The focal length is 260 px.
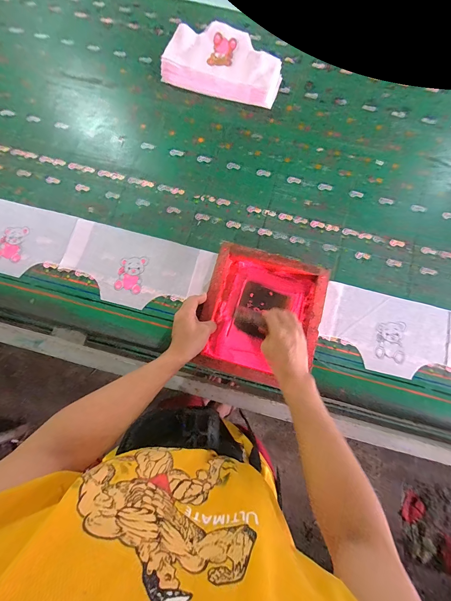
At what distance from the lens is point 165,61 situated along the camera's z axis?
662 mm

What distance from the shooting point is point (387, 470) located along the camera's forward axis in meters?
1.342

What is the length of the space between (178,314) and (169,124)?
514 mm

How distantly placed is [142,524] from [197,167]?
2.237ft

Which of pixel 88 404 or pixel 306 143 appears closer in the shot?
pixel 88 404

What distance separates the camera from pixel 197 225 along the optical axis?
0.634 m

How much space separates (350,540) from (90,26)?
130.3 cm

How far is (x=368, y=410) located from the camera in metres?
0.583

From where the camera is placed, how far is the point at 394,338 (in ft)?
1.881

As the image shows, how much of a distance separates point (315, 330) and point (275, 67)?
0.651m

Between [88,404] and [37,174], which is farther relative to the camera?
[37,174]

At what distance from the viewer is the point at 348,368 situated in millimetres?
568

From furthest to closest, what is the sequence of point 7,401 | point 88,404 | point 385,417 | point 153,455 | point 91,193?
point 7,401
point 91,193
point 385,417
point 88,404
point 153,455

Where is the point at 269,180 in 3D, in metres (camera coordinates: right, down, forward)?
(0.107, -0.294, 0.649)

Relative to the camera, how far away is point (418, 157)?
668mm

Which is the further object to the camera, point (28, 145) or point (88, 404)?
point (28, 145)

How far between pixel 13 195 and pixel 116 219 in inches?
10.60

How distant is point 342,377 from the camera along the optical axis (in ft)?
1.921

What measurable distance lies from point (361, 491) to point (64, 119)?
0.997 meters

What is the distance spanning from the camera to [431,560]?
4.110ft

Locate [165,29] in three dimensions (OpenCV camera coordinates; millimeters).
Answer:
(-171, -775, 757)

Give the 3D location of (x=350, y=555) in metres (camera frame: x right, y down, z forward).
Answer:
(0.149, 0.304, 0.315)

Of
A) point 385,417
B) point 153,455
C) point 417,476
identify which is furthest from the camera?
point 417,476
